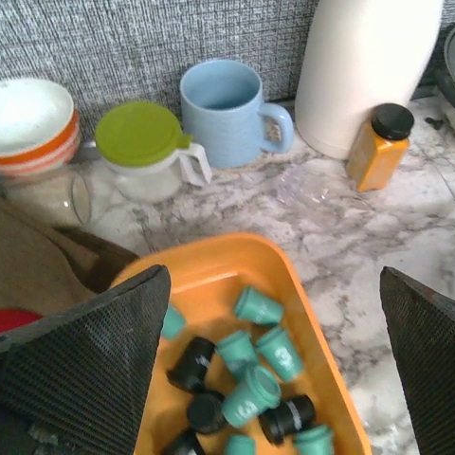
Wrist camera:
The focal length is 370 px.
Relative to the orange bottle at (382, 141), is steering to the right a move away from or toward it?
Toward.
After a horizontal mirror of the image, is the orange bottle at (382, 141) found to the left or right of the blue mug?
Left.
